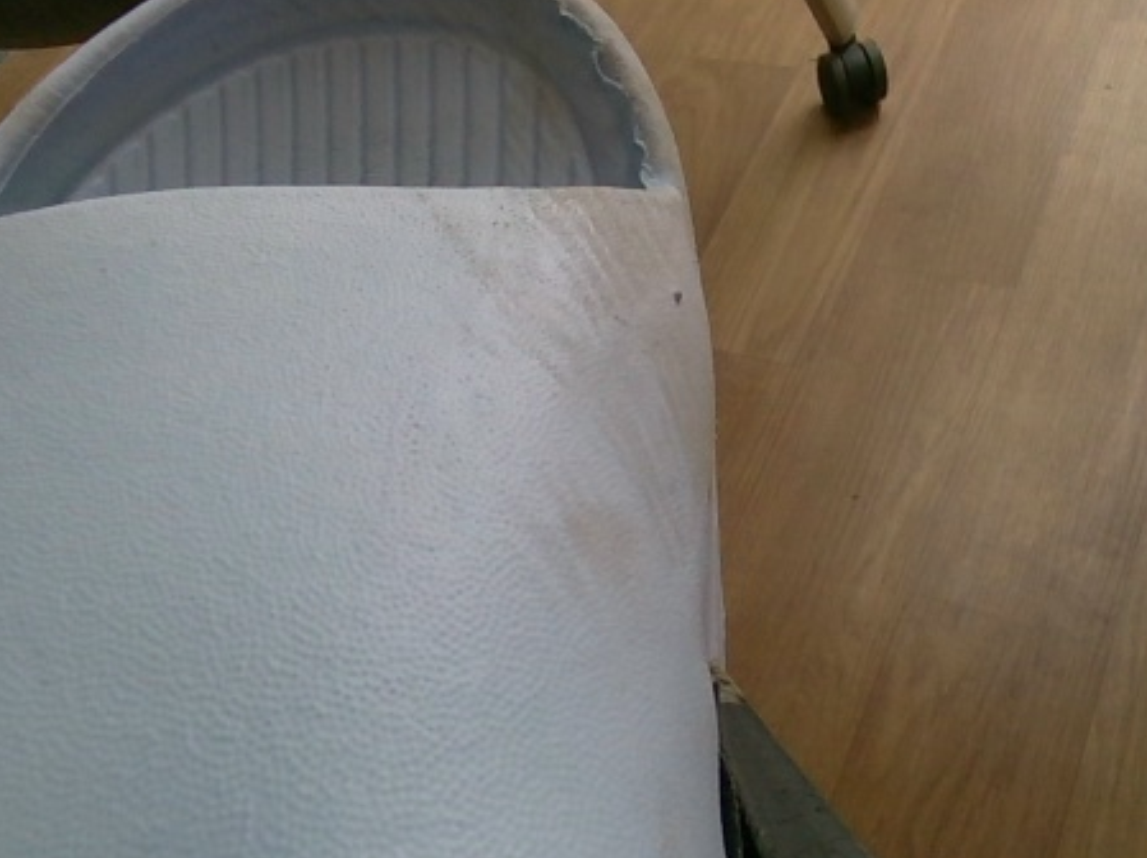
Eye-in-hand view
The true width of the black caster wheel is 4.5 cm.
